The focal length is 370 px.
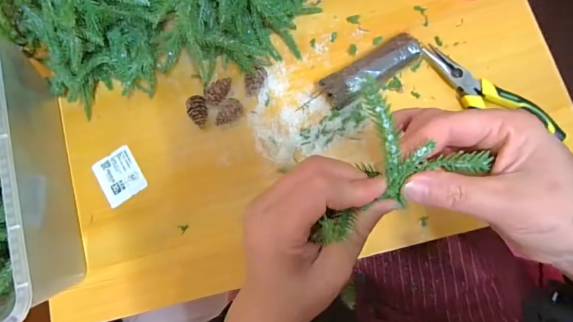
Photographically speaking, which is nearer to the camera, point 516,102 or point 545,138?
point 545,138

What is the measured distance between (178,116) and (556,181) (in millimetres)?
365

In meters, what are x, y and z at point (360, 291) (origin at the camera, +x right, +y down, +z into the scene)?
(0.091, 0.160, 0.452)

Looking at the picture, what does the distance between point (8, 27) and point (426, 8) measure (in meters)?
0.429

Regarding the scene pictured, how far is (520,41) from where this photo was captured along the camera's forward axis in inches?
15.62

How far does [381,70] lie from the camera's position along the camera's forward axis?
0.383m

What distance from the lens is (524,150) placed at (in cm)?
18.0

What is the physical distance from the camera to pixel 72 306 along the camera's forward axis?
0.404 m

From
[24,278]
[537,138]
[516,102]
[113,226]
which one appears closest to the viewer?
[537,138]

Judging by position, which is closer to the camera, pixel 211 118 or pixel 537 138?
pixel 537 138

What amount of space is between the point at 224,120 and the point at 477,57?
288 millimetres

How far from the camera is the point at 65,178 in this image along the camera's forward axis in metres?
0.416

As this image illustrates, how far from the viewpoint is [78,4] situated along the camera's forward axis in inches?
14.08

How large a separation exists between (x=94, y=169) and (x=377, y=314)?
0.376m

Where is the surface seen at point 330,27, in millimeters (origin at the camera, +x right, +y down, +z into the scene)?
(51, -156, 425)

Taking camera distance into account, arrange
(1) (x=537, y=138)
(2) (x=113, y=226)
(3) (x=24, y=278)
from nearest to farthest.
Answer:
(1) (x=537, y=138)
(3) (x=24, y=278)
(2) (x=113, y=226)

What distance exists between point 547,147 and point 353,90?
224mm

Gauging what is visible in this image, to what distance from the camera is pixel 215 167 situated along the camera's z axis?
413mm

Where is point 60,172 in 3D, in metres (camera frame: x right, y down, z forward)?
(-0.255, 0.013, 0.415)

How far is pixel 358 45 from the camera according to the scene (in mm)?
416

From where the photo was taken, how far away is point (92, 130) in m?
0.441

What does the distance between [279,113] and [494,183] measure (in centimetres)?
26.7

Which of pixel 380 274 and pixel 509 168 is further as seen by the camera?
pixel 380 274
